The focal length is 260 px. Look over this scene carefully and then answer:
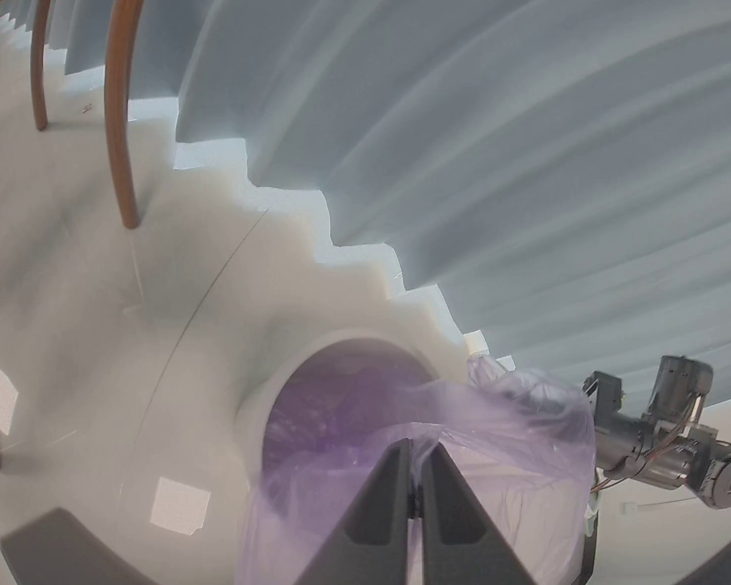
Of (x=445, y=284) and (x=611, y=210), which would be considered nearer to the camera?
(x=611, y=210)

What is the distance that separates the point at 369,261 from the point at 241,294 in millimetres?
326

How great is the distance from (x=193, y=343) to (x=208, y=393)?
0.249 ft

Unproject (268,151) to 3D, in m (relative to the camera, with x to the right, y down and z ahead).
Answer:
(-0.163, -0.230, 0.390)

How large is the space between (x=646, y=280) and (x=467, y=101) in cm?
57.8

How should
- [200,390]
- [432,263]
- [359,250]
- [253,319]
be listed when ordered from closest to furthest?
[200,390] < [253,319] < [432,263] < [359,250]

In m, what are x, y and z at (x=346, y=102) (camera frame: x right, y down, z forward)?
(-0.038, -0.280, 0.337)

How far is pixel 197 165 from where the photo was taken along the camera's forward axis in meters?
0.441

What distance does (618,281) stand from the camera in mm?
373

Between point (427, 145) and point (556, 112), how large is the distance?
19.4cm

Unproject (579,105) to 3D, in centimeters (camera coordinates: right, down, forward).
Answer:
(28.3, -27.1, 23.5)

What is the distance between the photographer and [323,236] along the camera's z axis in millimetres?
582

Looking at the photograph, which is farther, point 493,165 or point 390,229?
point 390,229

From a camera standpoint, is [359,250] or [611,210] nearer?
[611,210]

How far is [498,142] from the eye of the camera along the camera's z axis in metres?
0.316

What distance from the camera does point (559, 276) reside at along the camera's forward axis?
455 millimetres

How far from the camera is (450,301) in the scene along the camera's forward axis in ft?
2.159

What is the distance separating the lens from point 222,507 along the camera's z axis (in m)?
0.276

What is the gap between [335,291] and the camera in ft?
1.823

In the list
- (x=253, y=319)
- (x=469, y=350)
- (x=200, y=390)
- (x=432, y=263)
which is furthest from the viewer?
(x=469, y=350)

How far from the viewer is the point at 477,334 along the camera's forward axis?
2.448 feet

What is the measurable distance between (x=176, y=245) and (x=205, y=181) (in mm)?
149

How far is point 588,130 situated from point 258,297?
616 mm
